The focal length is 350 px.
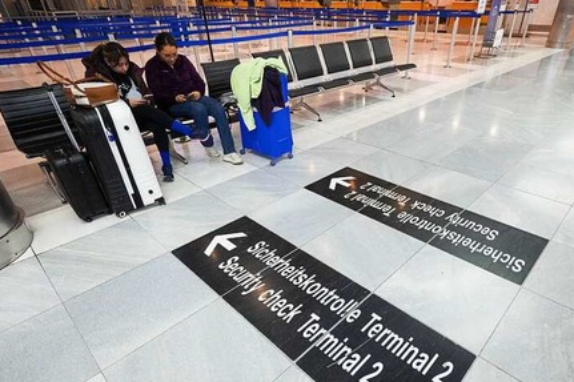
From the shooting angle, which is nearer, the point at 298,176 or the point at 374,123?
the point at 298,176

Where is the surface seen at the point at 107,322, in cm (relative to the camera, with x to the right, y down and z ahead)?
(-98, 74, 198)

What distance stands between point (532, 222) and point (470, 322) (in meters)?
1.29

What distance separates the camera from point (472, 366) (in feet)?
4.86

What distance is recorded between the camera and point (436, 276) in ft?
6.74

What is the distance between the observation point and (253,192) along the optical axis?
324 centimetres

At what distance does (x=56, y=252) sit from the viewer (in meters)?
2.63

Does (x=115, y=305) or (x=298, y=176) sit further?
(x=298, y=176)

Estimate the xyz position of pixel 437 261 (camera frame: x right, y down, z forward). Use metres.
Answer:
(1.02, 0.48, 2.17)

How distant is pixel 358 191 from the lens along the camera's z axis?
10.2ft

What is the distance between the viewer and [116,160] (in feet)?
9.36

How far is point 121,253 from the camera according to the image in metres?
2.55

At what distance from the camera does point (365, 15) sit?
12.1 meters

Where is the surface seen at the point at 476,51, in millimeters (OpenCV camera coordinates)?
(5981, -4340, 10655)

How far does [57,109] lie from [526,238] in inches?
143

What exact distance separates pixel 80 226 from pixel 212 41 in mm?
3422

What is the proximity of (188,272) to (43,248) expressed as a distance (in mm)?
1169

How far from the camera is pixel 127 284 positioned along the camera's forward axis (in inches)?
88.6

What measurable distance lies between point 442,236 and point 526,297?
708 millimetres

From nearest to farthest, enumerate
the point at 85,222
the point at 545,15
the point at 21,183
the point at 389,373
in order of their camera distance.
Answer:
the point at 389,373 → the point at 85,222 → the point at 21,183 → the point at 545,15

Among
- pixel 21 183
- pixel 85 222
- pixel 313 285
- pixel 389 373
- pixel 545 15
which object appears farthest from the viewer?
pixel 545 15

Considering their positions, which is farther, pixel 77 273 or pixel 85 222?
pixel 85 222

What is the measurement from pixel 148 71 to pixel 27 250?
1.94 meters
